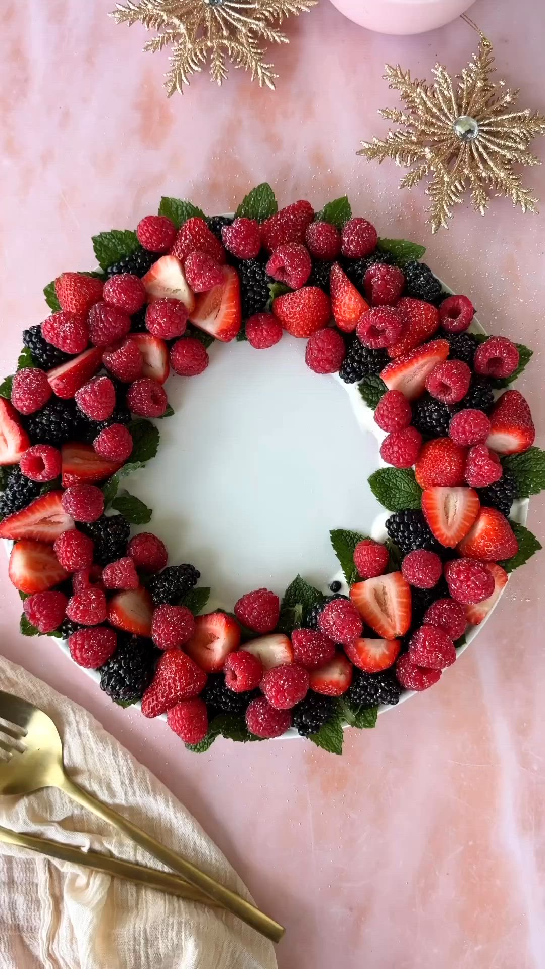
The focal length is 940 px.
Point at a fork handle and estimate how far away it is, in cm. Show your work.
Pixel: (177, 863)
Edges: (59, 780), (280, 937)
Size in pixels = √((280 - 59)² + (937 - 780)²) = 271 px
True size ≈ 14.6 cm
Distance from the camera = focal length × true size / size in pixels = 940 × 14.6 / 271 = 50.6 cm
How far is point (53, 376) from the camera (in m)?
0.465
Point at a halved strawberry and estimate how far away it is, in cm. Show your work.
Pixel: (220, 308)
Edges: (212, 335), (232, 266)
Size in pixels = √((232 - 212)² + (335 - 266)²) = 72 px
True size ≈ 3.6 cm
Distance from the camera = focal length × true size / size in pixels = 940 × 3.6 / 72 = 47.0 cm
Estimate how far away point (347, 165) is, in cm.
53.1
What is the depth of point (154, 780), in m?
0.518
